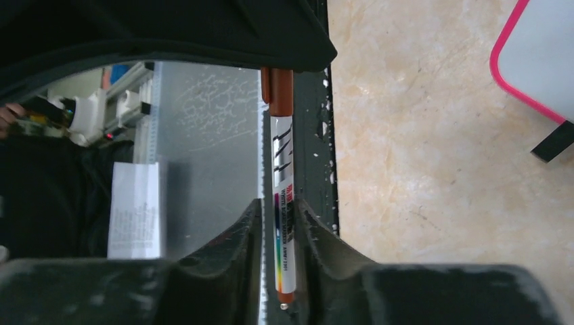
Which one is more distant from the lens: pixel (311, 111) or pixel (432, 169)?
pixel (311, 111)
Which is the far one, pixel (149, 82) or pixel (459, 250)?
pixel (149, 82)
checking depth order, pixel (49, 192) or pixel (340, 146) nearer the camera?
pixel (340, 146)
